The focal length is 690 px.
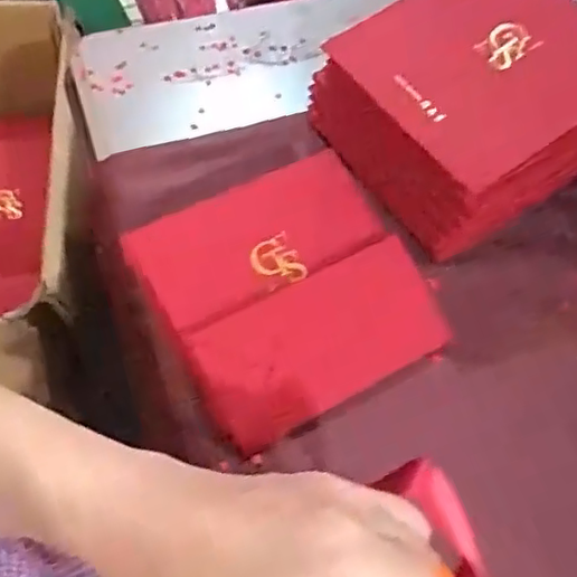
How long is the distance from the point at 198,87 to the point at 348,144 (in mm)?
138

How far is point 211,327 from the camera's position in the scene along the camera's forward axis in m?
0.37

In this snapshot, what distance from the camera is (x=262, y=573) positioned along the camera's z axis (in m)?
0.22

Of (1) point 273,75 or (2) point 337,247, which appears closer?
(2) point 337,247

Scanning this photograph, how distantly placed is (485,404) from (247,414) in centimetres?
13.7

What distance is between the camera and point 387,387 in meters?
0.39

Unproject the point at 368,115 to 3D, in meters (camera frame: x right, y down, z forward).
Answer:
(0.049, -0.106, 0.425)

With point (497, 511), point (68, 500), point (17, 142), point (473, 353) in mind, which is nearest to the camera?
point (68, 500)

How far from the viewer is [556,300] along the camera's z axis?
0.43 meters

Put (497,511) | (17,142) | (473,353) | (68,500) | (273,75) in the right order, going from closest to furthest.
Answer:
(68,500)
(497,511)
(473,353)
(273,75)
(17,142)

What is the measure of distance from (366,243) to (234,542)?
0.23 metres

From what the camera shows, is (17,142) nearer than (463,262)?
No

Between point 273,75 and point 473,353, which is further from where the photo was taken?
point 273,75

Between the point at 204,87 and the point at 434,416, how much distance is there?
0.29m

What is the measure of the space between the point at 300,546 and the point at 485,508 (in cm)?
18.3

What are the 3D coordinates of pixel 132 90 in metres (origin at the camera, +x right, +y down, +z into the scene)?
(-0.114, -0.145, 0.503)

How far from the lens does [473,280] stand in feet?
1.39

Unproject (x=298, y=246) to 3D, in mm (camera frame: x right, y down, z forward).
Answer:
(6, -25, 406)

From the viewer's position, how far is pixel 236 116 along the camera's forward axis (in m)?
0.50

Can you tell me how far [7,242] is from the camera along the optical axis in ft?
2.37

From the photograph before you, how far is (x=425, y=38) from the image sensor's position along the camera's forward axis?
426mm

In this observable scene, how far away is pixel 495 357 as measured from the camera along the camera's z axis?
40.6cm

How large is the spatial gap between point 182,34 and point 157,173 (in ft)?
0.47
